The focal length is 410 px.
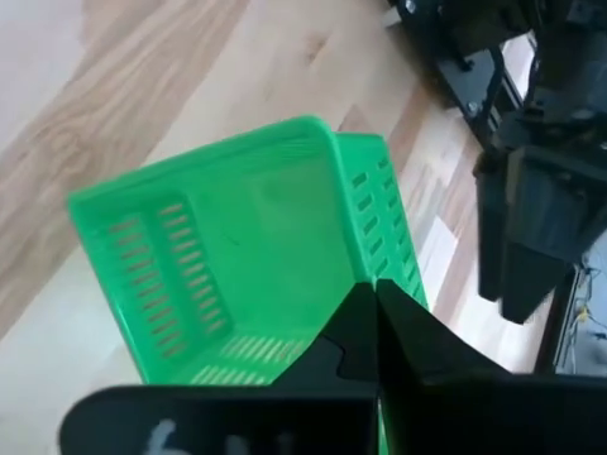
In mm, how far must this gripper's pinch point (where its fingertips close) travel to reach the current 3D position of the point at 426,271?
284

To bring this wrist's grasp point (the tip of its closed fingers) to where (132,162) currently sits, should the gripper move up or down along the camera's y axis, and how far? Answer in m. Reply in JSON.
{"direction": "up", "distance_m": 0.053}

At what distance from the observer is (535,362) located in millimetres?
515

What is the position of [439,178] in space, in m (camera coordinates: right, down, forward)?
(0.132, -0.047, 0.391)

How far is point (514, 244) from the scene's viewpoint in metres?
0.178

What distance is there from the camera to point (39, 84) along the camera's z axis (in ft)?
0.637

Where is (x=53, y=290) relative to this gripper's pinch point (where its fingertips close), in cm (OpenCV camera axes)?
(-13.2, 1.0, 8.7)

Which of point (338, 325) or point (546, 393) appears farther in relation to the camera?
point (338, 325)

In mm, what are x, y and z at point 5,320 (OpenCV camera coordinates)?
(-130, 40, 184)

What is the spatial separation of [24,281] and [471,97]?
1.262ft

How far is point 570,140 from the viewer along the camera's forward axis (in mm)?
153

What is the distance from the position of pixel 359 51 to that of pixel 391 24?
5.0 centimetres

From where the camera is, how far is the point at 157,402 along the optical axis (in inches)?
1.42

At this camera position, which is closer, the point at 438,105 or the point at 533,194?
the point at 533,194

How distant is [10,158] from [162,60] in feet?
0.299

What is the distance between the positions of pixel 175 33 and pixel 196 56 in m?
0.016

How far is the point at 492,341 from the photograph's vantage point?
44.7 cm

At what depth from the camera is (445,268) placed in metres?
0.395

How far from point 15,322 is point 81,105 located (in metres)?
0.105

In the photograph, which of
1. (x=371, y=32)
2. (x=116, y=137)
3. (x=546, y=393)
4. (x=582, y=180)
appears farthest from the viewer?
(x=371, y=32)

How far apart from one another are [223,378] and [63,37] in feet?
0.576

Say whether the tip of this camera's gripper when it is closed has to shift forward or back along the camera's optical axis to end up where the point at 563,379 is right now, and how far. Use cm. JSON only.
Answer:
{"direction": "back", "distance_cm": 7.3}

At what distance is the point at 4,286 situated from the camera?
0.604 feet

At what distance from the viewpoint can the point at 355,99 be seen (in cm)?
32.2

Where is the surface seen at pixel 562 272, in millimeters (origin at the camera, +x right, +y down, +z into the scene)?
(115, 20, 175)

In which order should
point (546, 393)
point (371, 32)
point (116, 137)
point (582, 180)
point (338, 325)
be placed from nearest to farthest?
point (546, 393), point (338, 325), point (582, 180), point (116, 137), point (371, 32)

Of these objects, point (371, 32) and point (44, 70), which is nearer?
point (44, 70)
